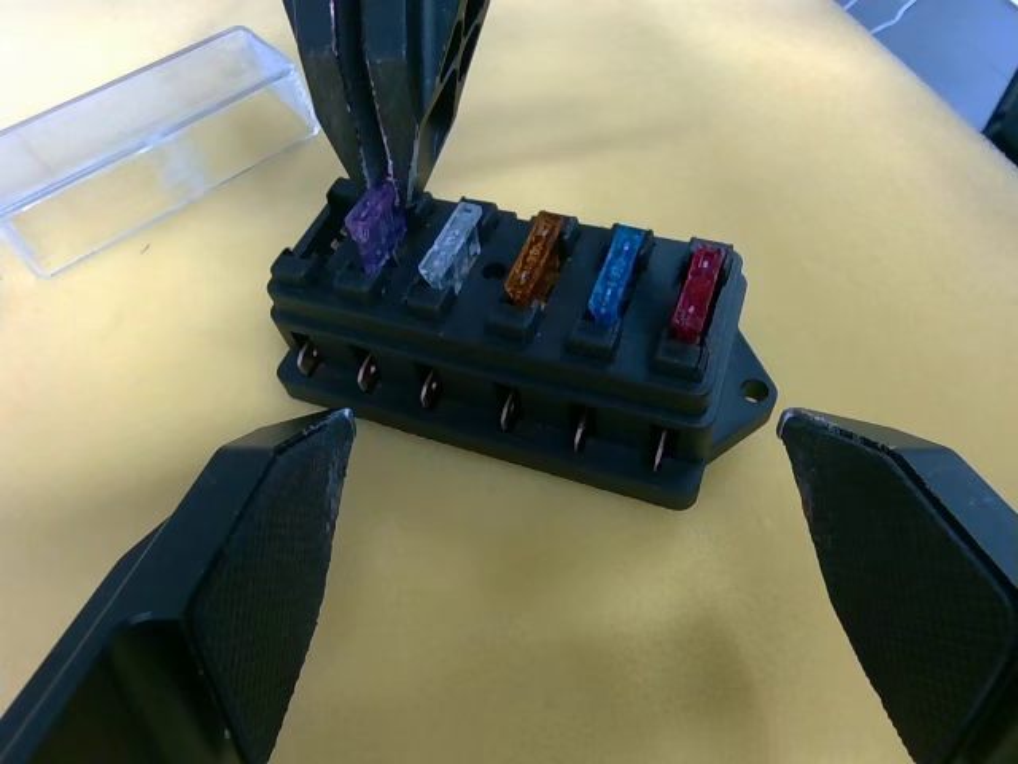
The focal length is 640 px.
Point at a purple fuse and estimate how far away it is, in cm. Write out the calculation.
Location: (376, 223)
Edges: (364, 193), (390, 255)
Span in the image = √((390 - 364)² + (255 - 193)²) = 67 px
True span ≈ 1.3 cm
Depth = focal length × true span / span in the image = 640 × 1.3 / 67 = 12.4 cm
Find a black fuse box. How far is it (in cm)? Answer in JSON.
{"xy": [624, 409], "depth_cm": 11.6}
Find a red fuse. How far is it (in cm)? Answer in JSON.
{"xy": [691, 314], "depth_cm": 11.3}
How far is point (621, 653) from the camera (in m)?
0.112
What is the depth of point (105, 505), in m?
0.136
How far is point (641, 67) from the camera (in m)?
0.221
